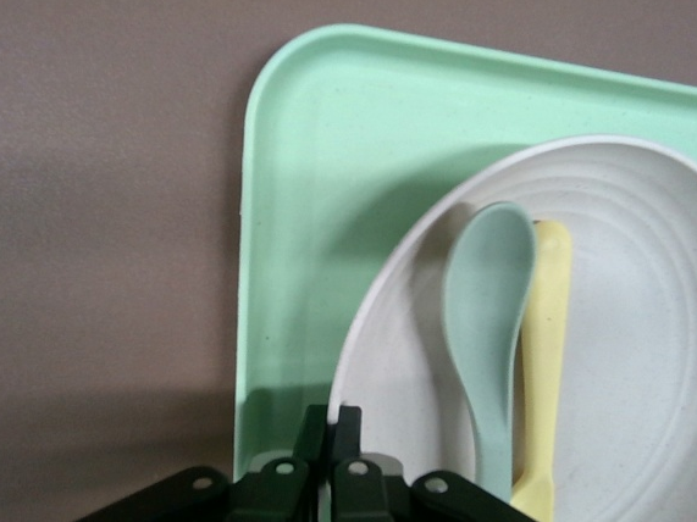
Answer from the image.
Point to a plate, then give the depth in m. (652,342), 0.208 metres
